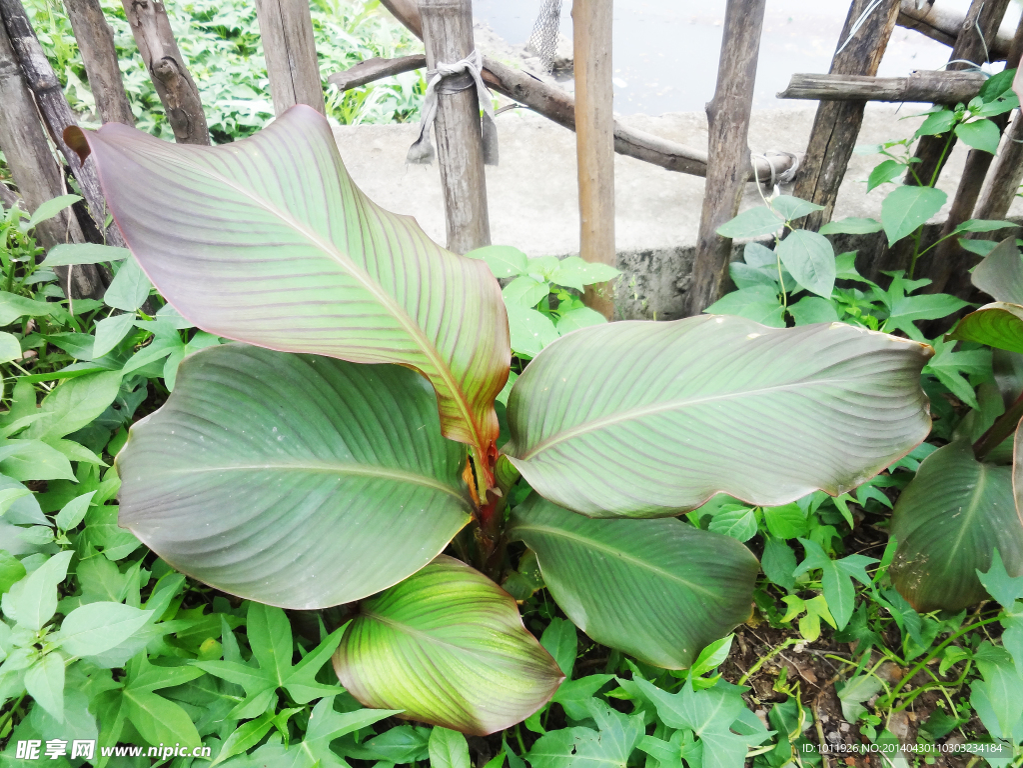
> Say the depth of the rope tie on post at (455, 85). I need it in mm.
approximately 950 millimeters
> From this photo, how wide is the large green leaf at (306, 258) in mm?
approximately 184 millimeters
> Which has the bigger maximum extent, the large green leaf at (306, 258) or the rope tie on post at (455, 85)?
the large green leaf
